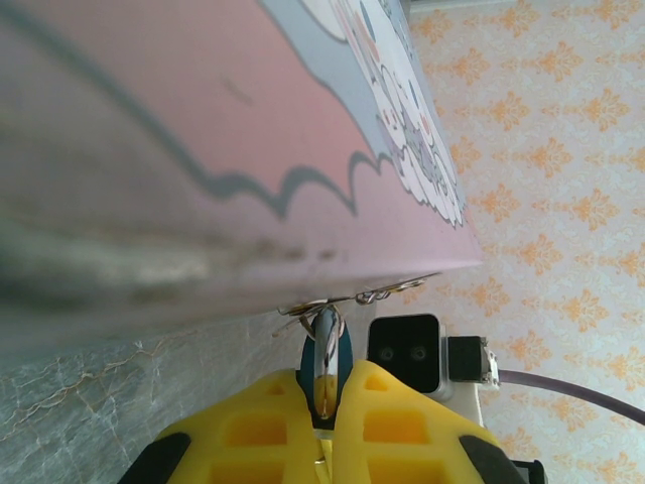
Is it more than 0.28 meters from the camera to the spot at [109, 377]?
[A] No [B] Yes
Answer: A
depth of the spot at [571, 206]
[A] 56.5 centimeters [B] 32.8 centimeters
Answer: A
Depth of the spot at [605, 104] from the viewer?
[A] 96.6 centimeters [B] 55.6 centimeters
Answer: B
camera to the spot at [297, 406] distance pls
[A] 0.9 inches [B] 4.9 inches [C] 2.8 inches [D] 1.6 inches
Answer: C
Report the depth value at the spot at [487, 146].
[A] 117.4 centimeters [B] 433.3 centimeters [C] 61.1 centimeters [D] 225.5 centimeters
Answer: C
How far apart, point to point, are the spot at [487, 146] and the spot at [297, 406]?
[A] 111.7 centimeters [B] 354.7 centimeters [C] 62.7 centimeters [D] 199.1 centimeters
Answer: C
